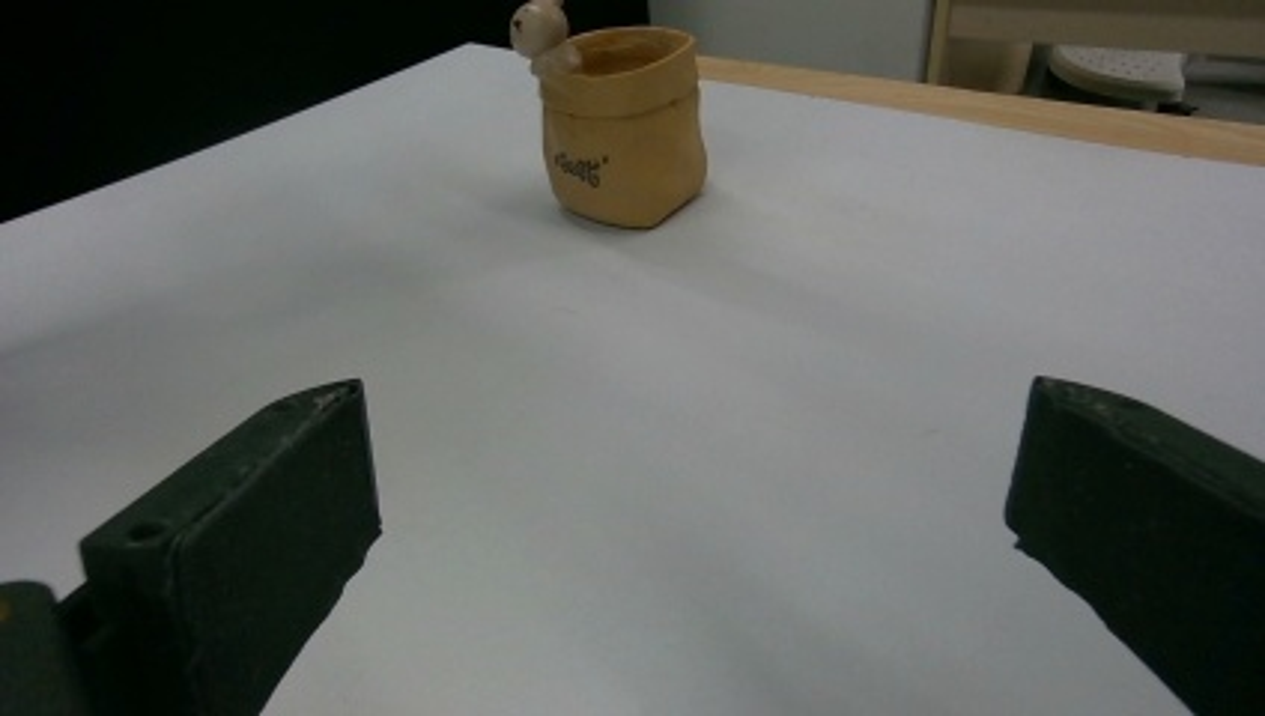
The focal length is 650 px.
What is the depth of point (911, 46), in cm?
132.0
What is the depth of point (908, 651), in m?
0.153
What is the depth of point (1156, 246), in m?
0.253
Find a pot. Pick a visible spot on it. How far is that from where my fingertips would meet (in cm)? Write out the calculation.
Where the fingertips would meet: at (682, 407), depth ~ 11.2 cm
Pot: at (625, 135), depth ~ 29.3 cm
Forward = object depth - fingertip depth = 29.3 - 11.2 = 18.1 cm
Right of the fingertips ~ -1.1 cm
Down from the fingertips ~ -11.0 cm
Distance = sqrt(forward**2 + right**2 + down**2) = sqrt(18.1**2 + (-1.1)**2 + (-11.0)**2) = 21.2 cm
